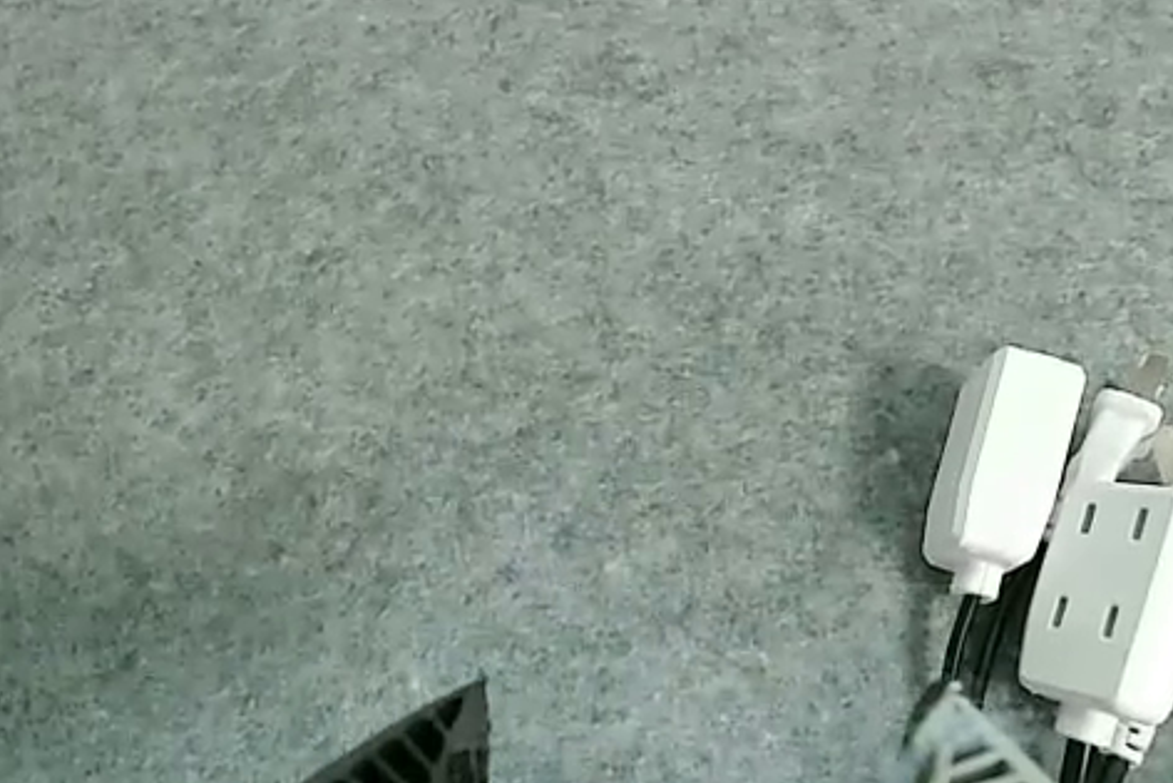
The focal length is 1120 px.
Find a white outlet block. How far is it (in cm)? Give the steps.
Location: (1129, 575)
Endpoints: (1084, 739), (1154, 485)
Size in pixels = sqrt((1154 - 1084)^2 + (739 - 485)^2) = 263 px
Physical size ≈ 5.5 cm
Distance = focal length * physical size / size in pixels = 1120 * 5.5 / 263 = 23.4 cm
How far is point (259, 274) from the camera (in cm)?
30.3
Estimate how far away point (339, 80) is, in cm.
32.3
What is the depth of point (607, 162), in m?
0.309
